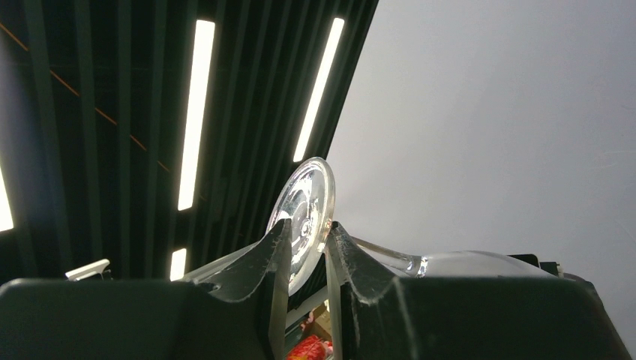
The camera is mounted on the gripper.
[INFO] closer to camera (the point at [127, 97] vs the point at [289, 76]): point at [127, 97]
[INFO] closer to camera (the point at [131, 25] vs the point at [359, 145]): point at [359, 145]
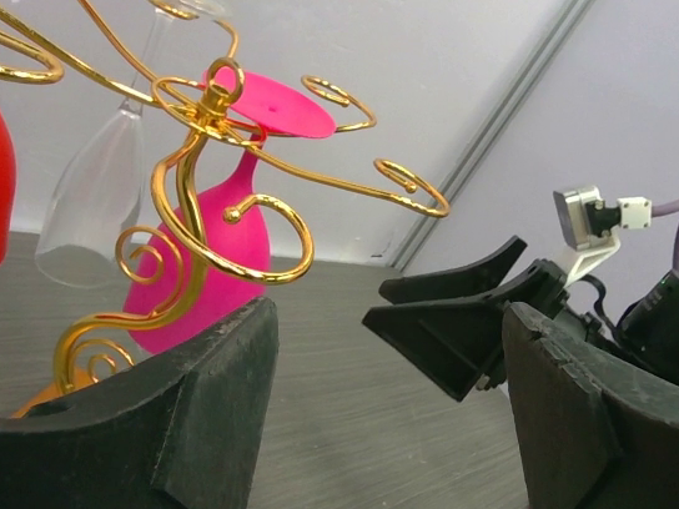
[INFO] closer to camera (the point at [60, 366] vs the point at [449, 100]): point at [60, 366]
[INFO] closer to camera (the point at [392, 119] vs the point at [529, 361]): point at [529, 361]
